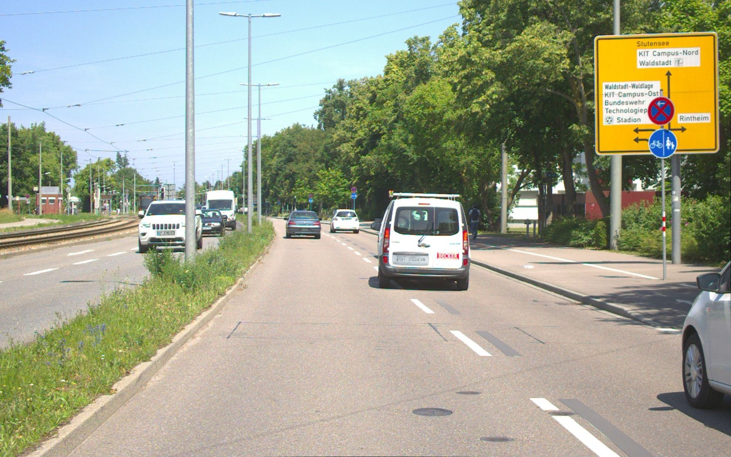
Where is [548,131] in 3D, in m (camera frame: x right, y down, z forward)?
(7.46, -3.71, 52.60)

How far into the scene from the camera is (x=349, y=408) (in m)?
9.62

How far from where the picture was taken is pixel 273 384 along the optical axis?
11.0 m

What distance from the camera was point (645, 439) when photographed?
28.2 ft

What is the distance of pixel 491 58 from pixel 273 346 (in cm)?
3189

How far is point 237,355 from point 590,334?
5.06 meters

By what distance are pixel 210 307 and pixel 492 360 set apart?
5.46 m

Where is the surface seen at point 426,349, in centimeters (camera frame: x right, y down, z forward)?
(66, 131, 1366)

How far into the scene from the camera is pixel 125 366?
422 inches

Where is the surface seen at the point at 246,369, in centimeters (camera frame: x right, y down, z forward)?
(-107, 133, 1204)

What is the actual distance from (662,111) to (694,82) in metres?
5.95

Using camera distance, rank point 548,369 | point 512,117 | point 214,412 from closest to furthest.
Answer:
point 214,412 < point 548,369 < point 512,117

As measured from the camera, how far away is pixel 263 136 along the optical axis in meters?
49.4

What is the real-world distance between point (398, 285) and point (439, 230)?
4.75 ft

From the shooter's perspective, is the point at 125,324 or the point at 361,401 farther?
the point at 125,324

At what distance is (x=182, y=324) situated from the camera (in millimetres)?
14297

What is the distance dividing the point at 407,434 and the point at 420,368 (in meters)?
3.45

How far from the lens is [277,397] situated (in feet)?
33.8

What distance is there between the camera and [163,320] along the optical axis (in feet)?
47.8

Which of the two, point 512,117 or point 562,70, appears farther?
point 512,117

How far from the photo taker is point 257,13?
49.3 metres

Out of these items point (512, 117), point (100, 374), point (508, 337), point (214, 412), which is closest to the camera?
point (214, 412)

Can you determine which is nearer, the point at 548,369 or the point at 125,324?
the point at 548,369
